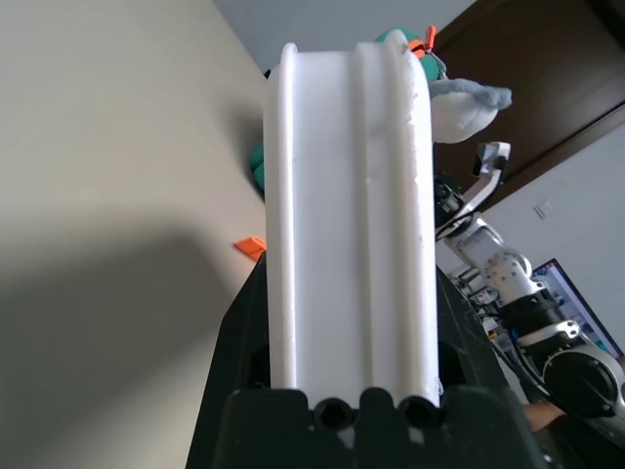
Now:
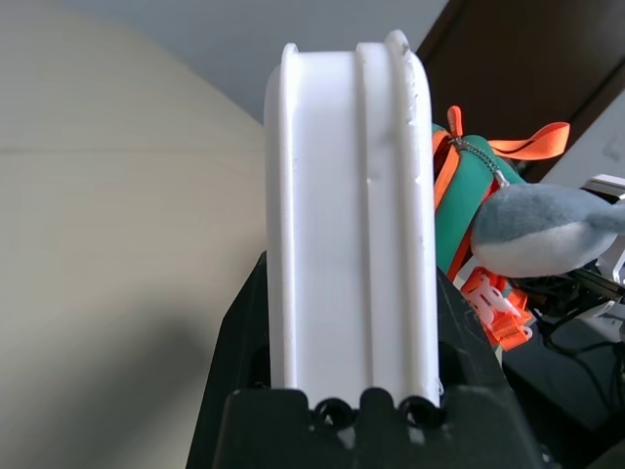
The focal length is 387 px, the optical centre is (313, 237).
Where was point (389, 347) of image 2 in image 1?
moved
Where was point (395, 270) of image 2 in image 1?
moved
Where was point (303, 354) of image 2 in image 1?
moved
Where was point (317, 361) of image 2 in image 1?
moved
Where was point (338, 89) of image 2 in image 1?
moved
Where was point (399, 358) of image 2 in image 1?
moved
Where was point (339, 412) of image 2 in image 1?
on the gripper
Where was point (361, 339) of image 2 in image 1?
moved
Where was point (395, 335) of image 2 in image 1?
moved
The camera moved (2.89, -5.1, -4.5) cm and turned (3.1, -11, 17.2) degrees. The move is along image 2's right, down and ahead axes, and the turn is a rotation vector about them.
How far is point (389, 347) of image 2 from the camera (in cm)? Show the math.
Same point in image 1: it moved, so can't triangulate
Estimated depth ~ 7.0 cm
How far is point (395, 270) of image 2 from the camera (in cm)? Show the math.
Same point in image 1: it moved, so can't triangulate
Estimated depth ~ 7.2 cm
